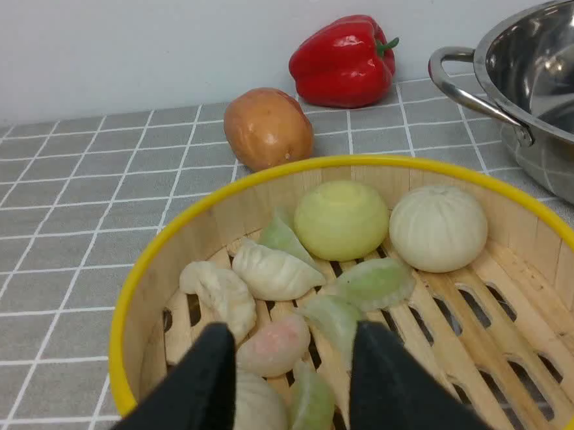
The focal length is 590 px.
How far back from the lens is the steamer located at column 550, row 251?
28.9 cm

How far away does the point at column 6, row 406 sit from the point where this was shot?
29.1 cm

closer to camera: the point at column 446, row 346 or the point at column 311, row 253?
the point at column 446, row 346

